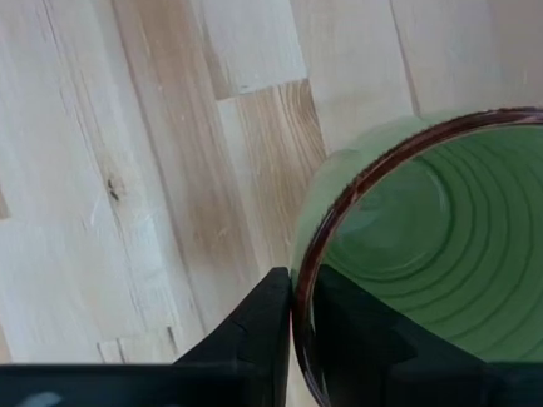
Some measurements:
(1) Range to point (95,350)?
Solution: 19.7 cm
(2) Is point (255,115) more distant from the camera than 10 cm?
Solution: yep
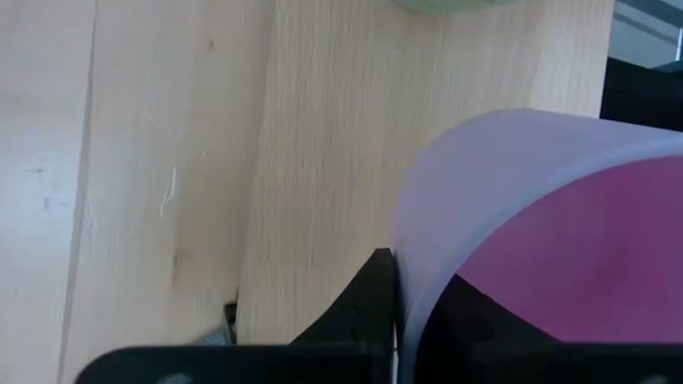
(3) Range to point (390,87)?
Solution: 17.9 cm
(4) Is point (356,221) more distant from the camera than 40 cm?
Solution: nope
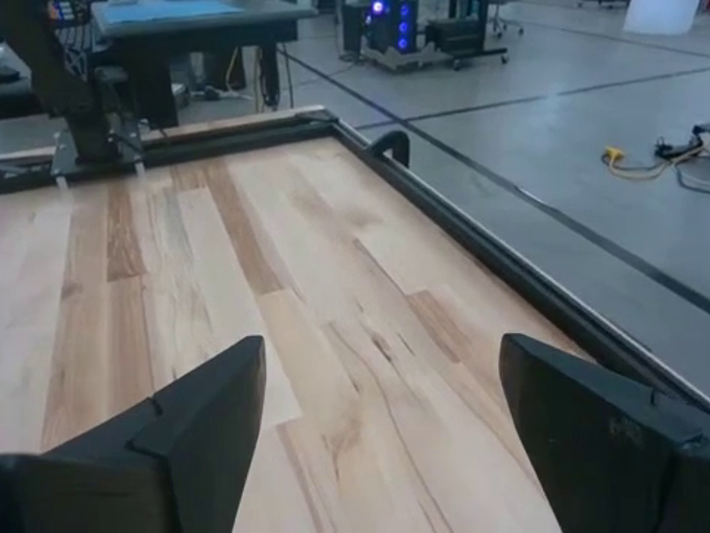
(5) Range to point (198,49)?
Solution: 102.5 cm
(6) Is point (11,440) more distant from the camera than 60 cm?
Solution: nope
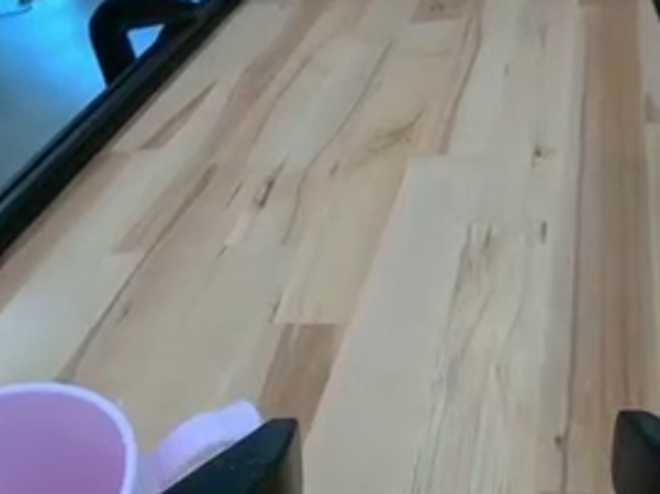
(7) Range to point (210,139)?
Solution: 54.5 cm
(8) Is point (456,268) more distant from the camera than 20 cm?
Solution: yep
